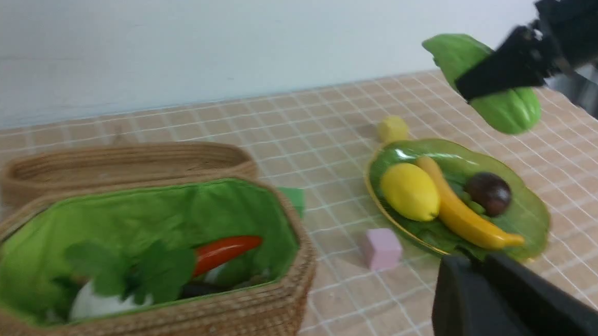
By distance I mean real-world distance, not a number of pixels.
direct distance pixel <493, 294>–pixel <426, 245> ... 19.2 in
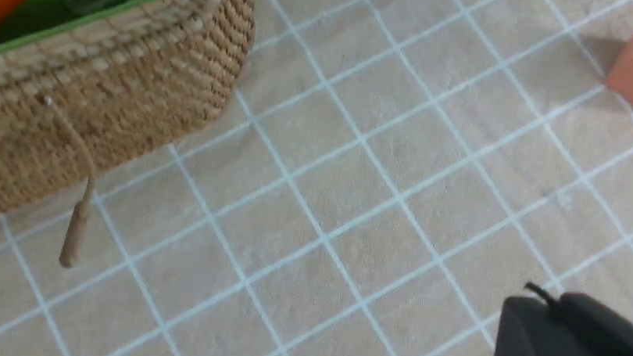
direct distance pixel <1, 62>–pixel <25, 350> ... 6.1 in
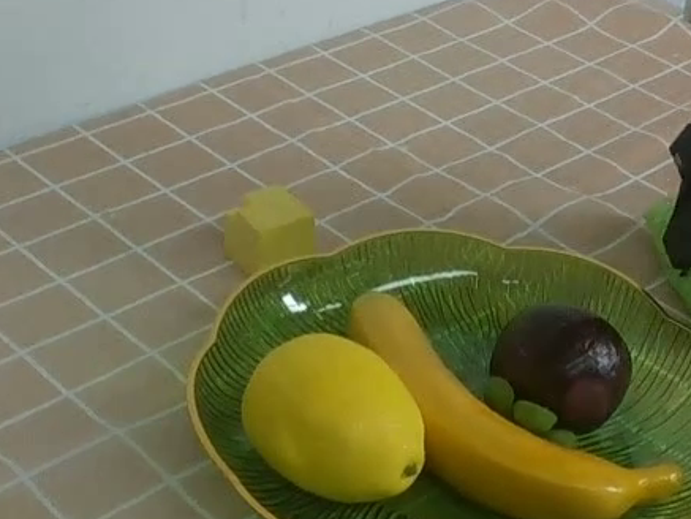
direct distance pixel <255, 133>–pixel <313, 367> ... 12.4 in
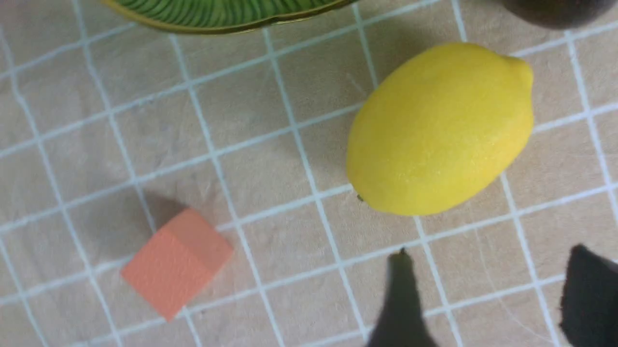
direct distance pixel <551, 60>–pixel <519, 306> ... 5.0 in
